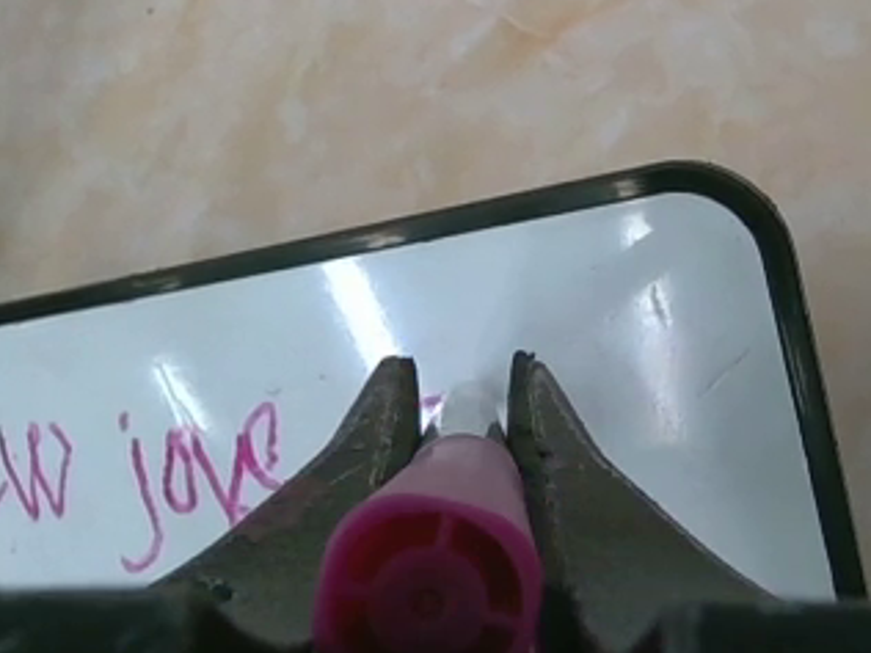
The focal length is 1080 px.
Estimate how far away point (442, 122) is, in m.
0.426
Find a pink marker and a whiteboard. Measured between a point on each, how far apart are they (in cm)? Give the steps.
Pink marker: at (431, 585), depth ~ 6.9 cm
Whiteboard: at (70, 439), depth ~ 27.5 cm
Difference across the image ~ 11.0 cm
Depth difference = 27.5 - 6.9 = 20.6 cm
Straight-line distance = sqrt(difference across the image**2 + depth difference**2) = sqrt(11.0**2 + 20.6**2) = 23.4 cm
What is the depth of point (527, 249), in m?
0.211
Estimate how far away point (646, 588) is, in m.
0.075
